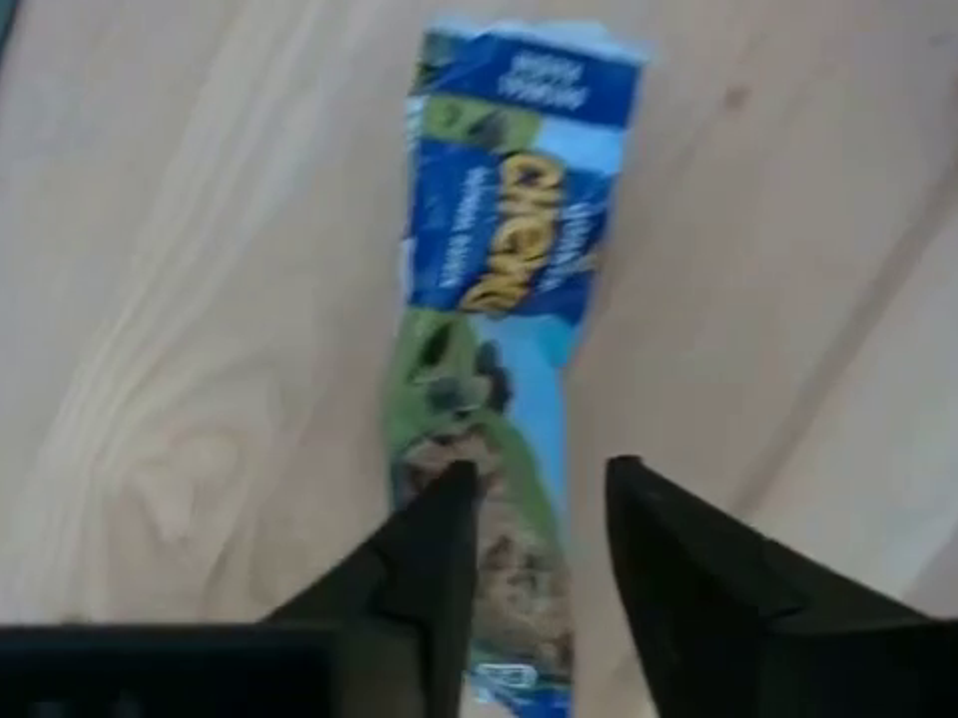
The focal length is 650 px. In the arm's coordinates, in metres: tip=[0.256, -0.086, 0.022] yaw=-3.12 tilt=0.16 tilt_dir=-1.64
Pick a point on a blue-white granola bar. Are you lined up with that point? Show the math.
Blue-white granola bar: pixel (501, 282)
Where the gripper would land: (535, 476)
Gap right in the picture ≈ -0.005 m
Gap up in the picture ≈ 0.032 m
Picture right, in the arm's axes = (cos(yaw), sin(yaw)) = (cos(-3.12), sin(-3.12)) = (-1.000, -0.022)
Picture up, in the arm's axes = (-sin(yaw), cos(yaw)) = (0.022, -1.000)
Move = gap right * picture right + gap up * picture up = -0.005 * (-1.000, -0.022) + 0.032 * (0.022, -1.000) = (0.006, -0.032) m
Target = tip + move = (0.256, -0.086) + (0.006, -0.032) = (0.262, -0.118) m
Distance to move = sqrt(0.006^2 + (-0.032)^2) = 0.033 m
Lined up (within 0.02 m)? 0.033 >= 0.02, so no
